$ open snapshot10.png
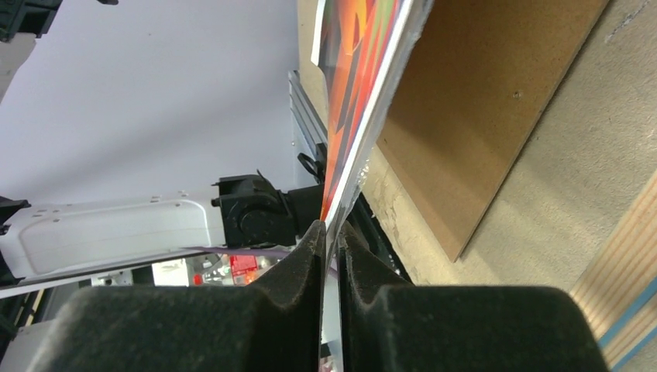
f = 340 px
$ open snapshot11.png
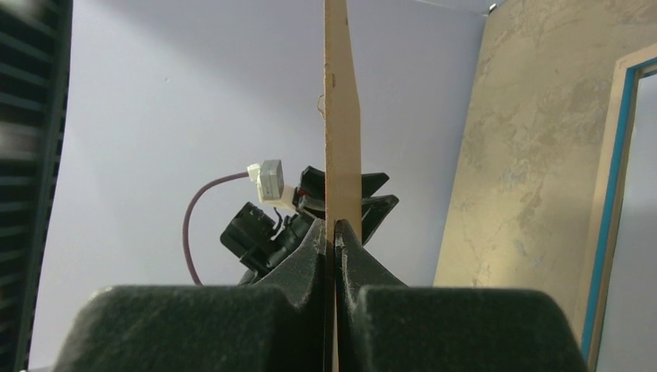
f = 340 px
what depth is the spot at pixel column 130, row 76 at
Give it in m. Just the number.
0.762
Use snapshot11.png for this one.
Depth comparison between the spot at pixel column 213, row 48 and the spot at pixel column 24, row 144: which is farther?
spot at pixel column 24, row 144
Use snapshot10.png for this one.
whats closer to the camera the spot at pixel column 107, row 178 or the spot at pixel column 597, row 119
spot at pixel column 597, row 119
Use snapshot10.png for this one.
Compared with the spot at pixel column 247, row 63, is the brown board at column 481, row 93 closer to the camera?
Yes.
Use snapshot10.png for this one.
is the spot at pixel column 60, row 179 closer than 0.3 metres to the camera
No.
